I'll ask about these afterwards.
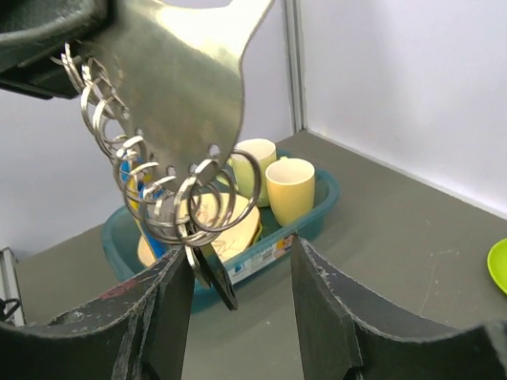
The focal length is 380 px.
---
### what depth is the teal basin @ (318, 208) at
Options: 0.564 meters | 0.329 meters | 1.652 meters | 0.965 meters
0.564 meters

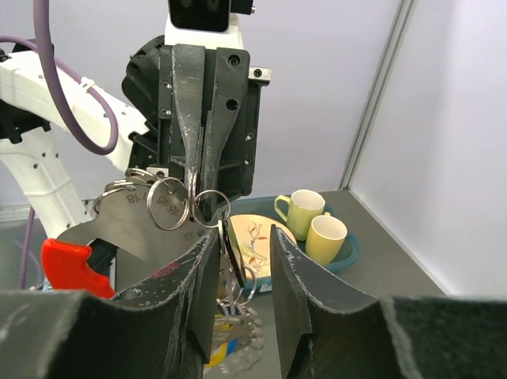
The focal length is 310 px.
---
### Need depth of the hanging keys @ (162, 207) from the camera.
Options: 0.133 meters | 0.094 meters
0.133 meters

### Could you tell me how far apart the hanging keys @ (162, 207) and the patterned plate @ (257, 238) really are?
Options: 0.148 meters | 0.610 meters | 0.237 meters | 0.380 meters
0.610 meters

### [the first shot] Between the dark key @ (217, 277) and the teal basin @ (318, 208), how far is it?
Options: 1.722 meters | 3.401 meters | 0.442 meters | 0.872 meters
0.442 meters

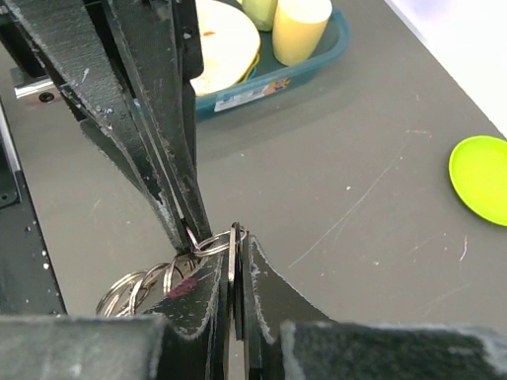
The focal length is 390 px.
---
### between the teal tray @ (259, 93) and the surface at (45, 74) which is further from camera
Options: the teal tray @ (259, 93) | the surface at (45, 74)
the teal tray @ (259, 93)

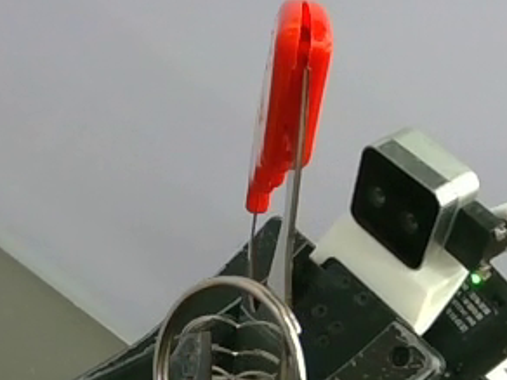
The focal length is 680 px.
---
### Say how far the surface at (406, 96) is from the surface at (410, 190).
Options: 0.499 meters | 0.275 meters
0.499 meters

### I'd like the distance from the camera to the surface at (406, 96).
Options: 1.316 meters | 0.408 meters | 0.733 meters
0.733 meters

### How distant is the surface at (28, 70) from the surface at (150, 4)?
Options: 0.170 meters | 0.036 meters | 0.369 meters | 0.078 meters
0.170 meters

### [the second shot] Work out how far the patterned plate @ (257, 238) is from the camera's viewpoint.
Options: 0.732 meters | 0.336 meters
0.732 meters

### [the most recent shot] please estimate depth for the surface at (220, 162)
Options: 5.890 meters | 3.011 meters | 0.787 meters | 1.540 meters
0.787 meters

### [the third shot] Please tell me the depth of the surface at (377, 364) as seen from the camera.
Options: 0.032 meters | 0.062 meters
0.032 meters

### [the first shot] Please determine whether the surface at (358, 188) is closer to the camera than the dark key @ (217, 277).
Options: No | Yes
No

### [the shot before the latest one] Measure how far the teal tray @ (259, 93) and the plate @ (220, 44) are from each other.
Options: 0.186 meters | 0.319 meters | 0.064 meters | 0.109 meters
0.109 meters

